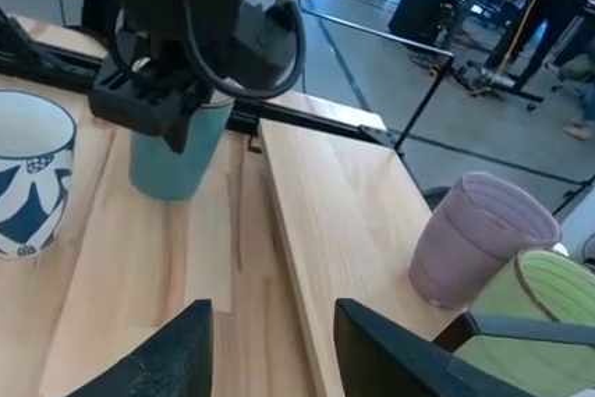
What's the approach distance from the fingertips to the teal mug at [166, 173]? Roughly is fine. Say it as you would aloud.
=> thirty-three centimetres
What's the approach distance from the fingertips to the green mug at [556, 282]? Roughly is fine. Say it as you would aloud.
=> eighteen centimetres
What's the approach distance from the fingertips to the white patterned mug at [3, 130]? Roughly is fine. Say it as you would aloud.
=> twenty-five centimetres
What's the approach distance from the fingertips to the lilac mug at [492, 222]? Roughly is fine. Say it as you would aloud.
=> twenty-two centimetres
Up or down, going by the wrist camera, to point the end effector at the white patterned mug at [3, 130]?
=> up
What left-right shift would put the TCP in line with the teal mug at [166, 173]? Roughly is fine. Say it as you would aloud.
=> left: eight centimetres
